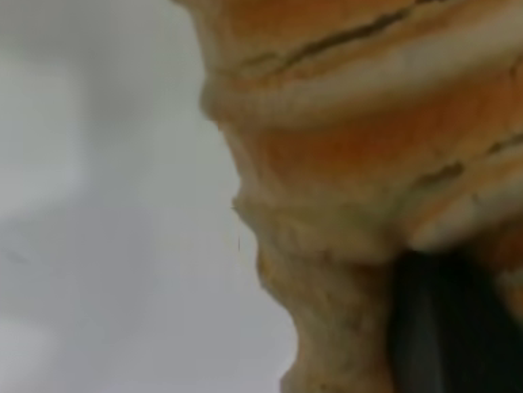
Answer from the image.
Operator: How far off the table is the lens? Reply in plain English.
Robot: The camera is at 0.234 m.
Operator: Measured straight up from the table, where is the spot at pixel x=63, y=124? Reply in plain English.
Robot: It's 0.000 m up.
